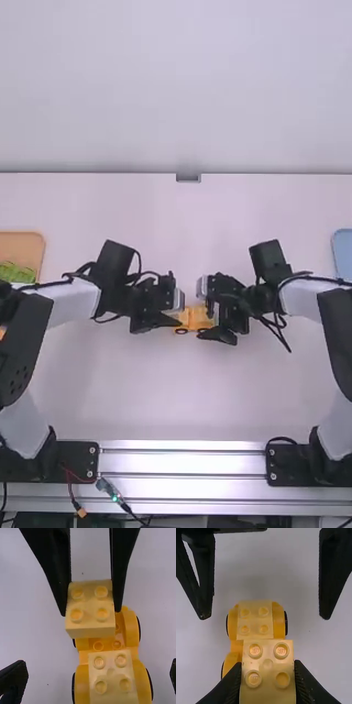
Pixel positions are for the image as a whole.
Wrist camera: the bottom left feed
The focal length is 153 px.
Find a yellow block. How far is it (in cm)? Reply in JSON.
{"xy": [90, 608], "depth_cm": 10.0}
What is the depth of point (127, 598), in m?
0.18
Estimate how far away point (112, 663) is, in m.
0.10
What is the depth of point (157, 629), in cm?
16.1
